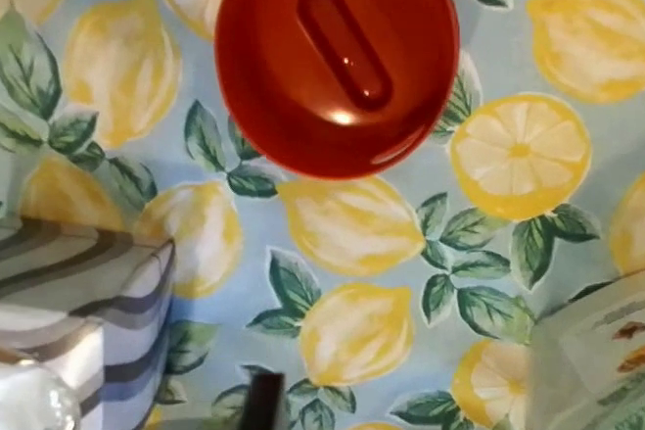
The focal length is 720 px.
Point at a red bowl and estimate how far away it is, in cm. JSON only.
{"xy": [336, 74], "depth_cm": 39.8}
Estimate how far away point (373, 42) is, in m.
0.389
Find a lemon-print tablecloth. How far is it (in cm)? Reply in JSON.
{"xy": [599, 43], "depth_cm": 39.7}
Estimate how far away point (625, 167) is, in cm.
42.2
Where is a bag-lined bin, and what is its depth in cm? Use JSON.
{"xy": [618, 327], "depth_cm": 37.3}
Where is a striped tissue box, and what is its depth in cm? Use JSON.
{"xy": [13, 327], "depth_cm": 33.4}
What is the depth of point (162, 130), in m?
0.428
